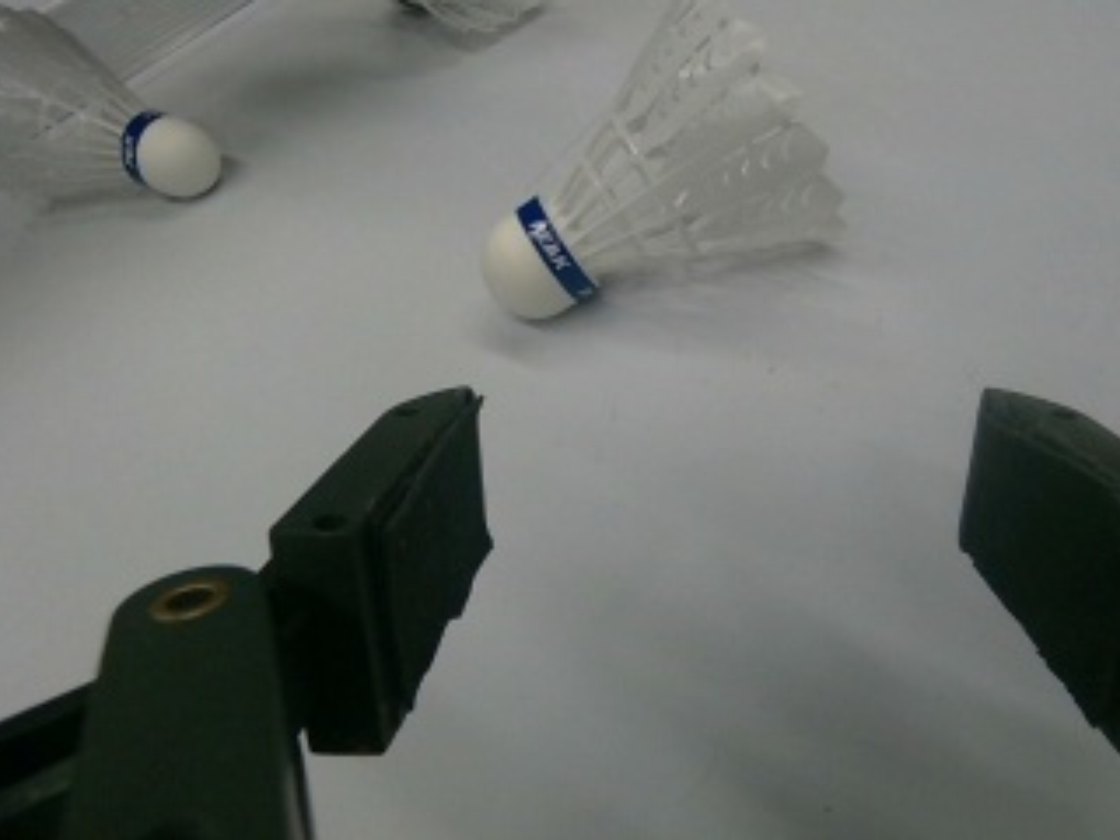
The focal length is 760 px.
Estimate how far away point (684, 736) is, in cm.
12.0
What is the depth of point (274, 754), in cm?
4.8
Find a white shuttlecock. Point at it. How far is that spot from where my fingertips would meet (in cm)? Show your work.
Where the fingertips would meet: pixel (723, 464), depth ≈ 11.2 cm
White shuttlecock: pixel (40, 124), depth ≈ 24.6 cm
Ahead = object depth − fingertip depth = 24.6 − 11.2 = 13.4 cm
Right of the fingertips ≈ -21.2 cm
Down from the fingertips ≈ -10.3 cm
Straight-line distance = √(ahead² + right² + down²) = √(13.4² + (-21.2)² + (-10.3)²) = 27.1 cm
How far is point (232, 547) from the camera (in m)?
0.162
